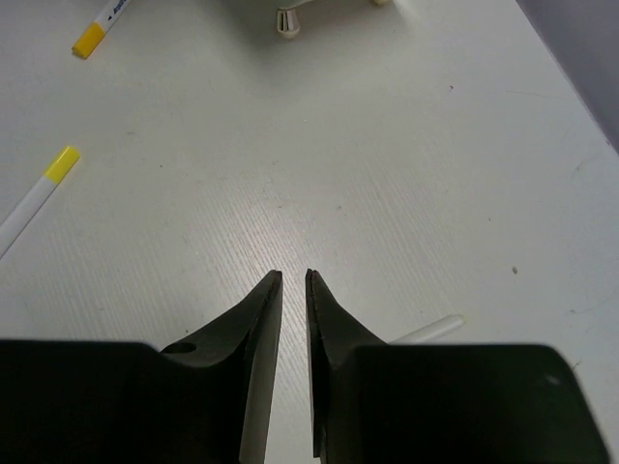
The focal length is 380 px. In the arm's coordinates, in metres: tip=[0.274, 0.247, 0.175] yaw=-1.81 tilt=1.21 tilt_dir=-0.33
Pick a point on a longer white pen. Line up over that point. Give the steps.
Longer white pen: pixel (26, 208)
Where the gripper would land: (251, 319)
Gap right in the image ~ -0.169 m
Gap up in the image ~ 0.074 m
Image right, in the arm's axes = (cos(yaw), sin(yaw)) = (cos(-1.81), sin(-1.81)) = (-0.237, -0.972)
Image up, in the arm's axes = (-sin(yaw), cos(yaw)) = (0.972, -0.237)
Move = gap right * image right + gap up * image up = -0.169 * (-0.237, -0.972) + 0.074 * (0.972, -0.237) = (0.112, 0.147) m
New position = tip + move = (0.274, 0.247) + (0.112, 0.147) = (0.386, 0.394) m
Length of the move = sqrt(0.112**2 + 0.147**2) = 0.185 m
Lined up before moving (within 0.02 m)? 0.185 >= 0.02, so no
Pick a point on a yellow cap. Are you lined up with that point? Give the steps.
Yellow cap: pixel (93, 34)
Where the gripper would land: (251, 319)
Gap right in the image ~ -0.150 m
Gap up in the image ~ 0.234 m
Image right, in the arm's axes = (cos(yaw), sin(yaw)) = (cos(-1.81), sin(-1.81)) = (-0.237, -0.972)
Image up, in the arm's axes = (-sin(yaw), cos(yaw)) = (0.972, -0.237)
Move = gap right * image right + gap up * image up = -0.150 * (-0.237, -0.972) + 0.234 * (0.972, -0.237) = (0.263, 0.090) m
New position = tip + move = (0.274, 0.247) + (0.263, 0.090) = (0.537, 0.337) m
Length of the move = sqrt(0.263**2 + 0.090**2) = 0.278 m
Lined up (within 0.02 m)? 0.278 >= 0.02, so no
